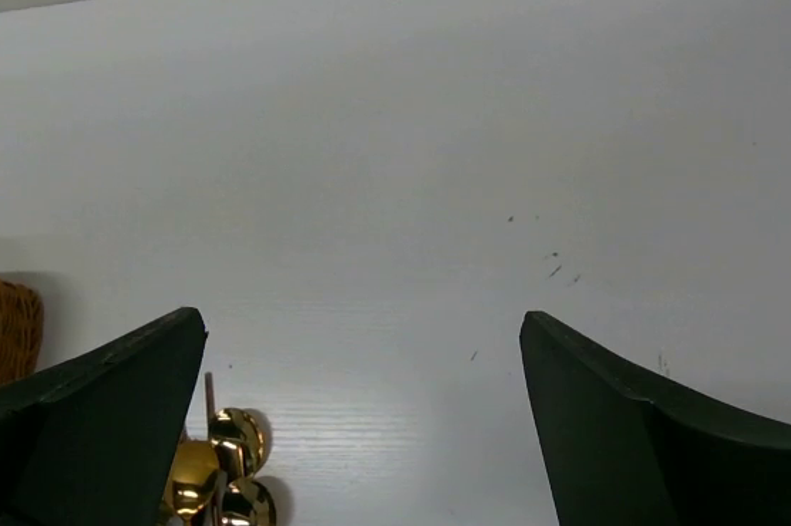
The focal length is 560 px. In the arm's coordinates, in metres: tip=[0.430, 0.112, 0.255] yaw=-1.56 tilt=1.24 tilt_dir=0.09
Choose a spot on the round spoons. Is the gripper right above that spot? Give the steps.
Round spoons: pixel (236, 461)
Spot straight below the gripper: (449, 405)
Gap right in the image ≈ -0.140 m
Gap up in the image ≈ -0.035 m
Image right, in the arm's axes = (cos(yaw), sin(yaw)) = (cos(-1.56), sin(-1.56)) = (0.011, -1.000)
Image up, in the arm's axes = (-sin(yaw), cos(yaw)) = (1.000, 0.011)
Move = gap right × image right + gap up × image up = -0.140 × (0.011, -1.000) + (-0.035) × (1.000, 0.011) = (-0.037, 0.140) m
New position = tip + move = (0.430, 0.112) + (-0.037, 0.140) = (0.393, 0.252) m
Length of the move = √((-0.037)² + 0.140²) = 0.145 m
Lined up (within 0.02 m)? 0.145 ≥ 0.02, so no
